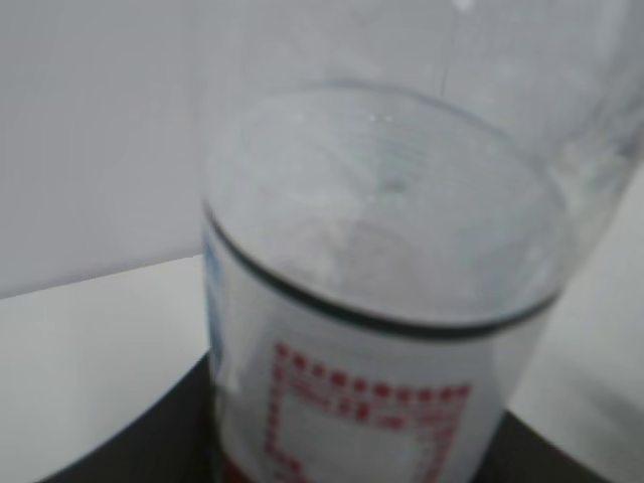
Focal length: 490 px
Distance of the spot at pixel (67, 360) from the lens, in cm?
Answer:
Approx. 27.5 cm
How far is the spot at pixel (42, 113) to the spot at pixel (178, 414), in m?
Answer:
Approx. 0.257 m
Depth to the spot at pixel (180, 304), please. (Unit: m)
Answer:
Approx. 0.326 m
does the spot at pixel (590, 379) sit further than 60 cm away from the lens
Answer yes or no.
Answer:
No
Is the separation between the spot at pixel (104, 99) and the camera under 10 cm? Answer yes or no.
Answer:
No
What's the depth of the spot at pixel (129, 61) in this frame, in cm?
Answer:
Approx. 29.5 cm
